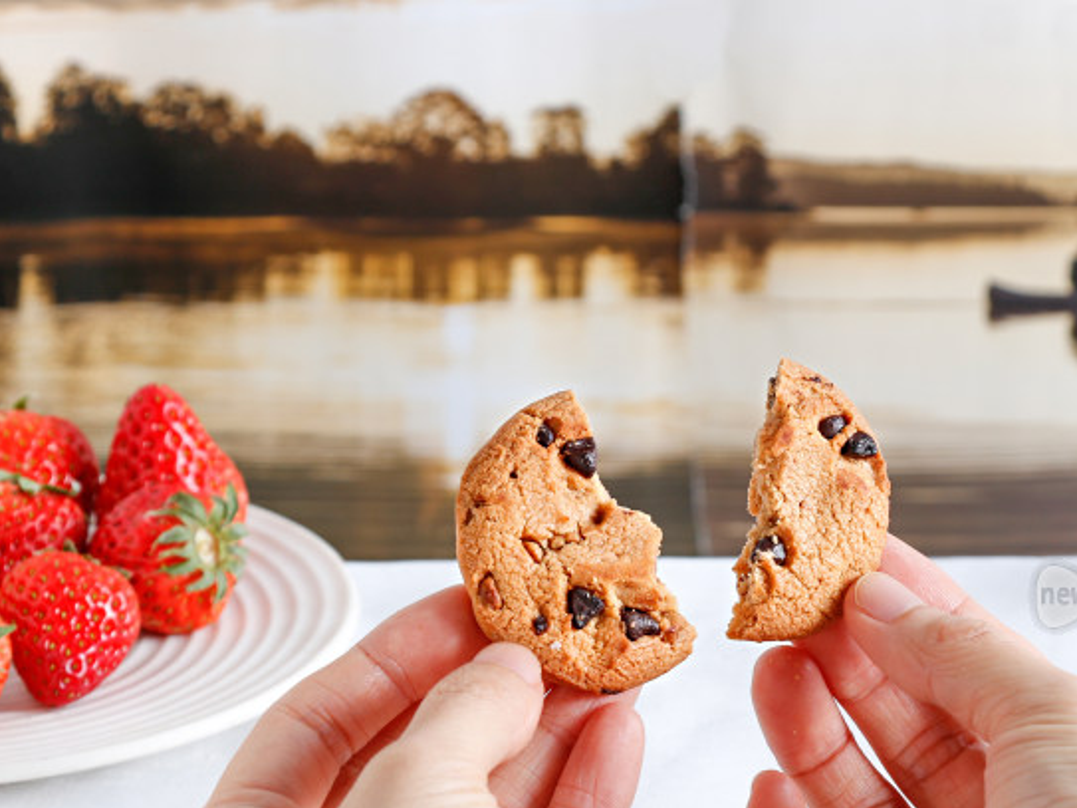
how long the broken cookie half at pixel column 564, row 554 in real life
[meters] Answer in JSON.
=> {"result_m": 0.053}
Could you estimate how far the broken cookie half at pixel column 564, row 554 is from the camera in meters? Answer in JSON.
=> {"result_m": 0.426}
